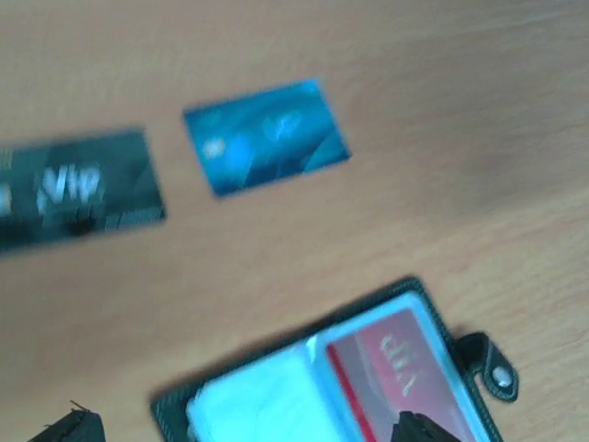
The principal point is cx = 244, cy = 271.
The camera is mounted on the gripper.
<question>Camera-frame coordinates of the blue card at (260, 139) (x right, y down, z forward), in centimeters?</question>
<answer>(0.9, -7.2, 25.7)</answer>
